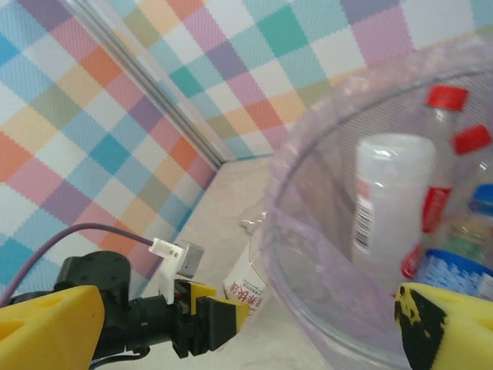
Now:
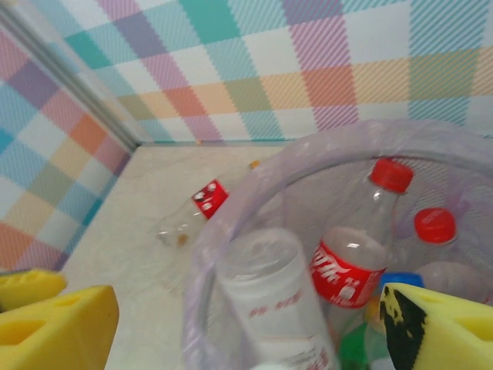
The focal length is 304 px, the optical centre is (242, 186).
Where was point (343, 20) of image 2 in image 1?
[401, 9]
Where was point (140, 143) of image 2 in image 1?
[224, 161]
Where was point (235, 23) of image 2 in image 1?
[303, 33]
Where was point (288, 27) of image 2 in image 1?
[350, 26]
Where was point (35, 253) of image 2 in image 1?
[140, 250]
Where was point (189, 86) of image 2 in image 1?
[266, 99]
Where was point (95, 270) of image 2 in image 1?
hidden
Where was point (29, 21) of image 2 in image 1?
[146, 66]
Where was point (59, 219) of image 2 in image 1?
[159, 223]
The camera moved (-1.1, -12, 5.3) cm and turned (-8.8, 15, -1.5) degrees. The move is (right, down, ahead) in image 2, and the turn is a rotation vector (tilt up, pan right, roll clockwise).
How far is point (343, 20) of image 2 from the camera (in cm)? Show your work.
Same point in image 1: (401, 9)
Lens distortion: small
Corrected for the turn = (401, 9) rotated by (8.8, -15, 1.5) degrees = (326, -34)
Shift in y = -34 − 20 = -54 px
Pixels from centre = -34 − 186 = -220 px
Depth = (focal length × move down − pixels from centre × move ahead) / shift = (304 × (-12) − (-220) × 5.3) / (-54) = (-3648 − (-1166)) / (-54) = -2482 / (-54) = 46.0 cm
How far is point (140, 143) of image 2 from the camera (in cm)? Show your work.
Same point in image 1: (224, 161)
Lens distortion: small
Corrected for the turn = (224, 161) rotated by (8.8, -15, 1.5) degrees = (141, 109)
Shift in y = 109 − 143 = -34 px
Pixels from centre = 109 − 186 = -77 px
Depth = (focal length × move down − pixels from centre × move ahead) / shift = (304 × (-12) − (-77) × 5.3) / (-34) = (-3648 − (-408.1)) / (-34) = -3239.9 / (-34) = 95.3 cm
